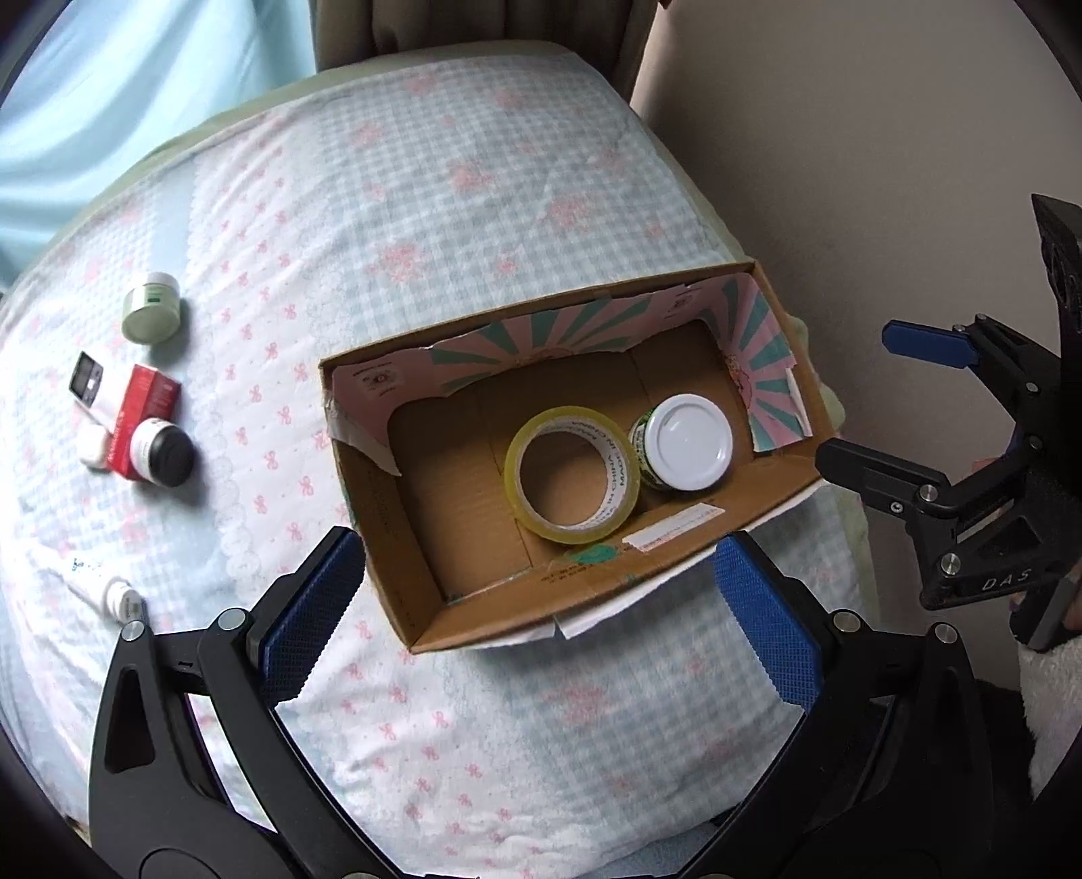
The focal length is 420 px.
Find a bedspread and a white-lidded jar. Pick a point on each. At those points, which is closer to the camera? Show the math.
Bedspread: pixel (433, 203), depth ≈ 36.0 cm
White-lidded jar: pixel (688, 442), depth ≈ 28.4 cm
Comparison: 28.4 < 36.0
Closer to the camera: white-lidded jar
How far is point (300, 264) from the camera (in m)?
0.326
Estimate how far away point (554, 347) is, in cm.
30.7
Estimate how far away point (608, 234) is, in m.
0.379
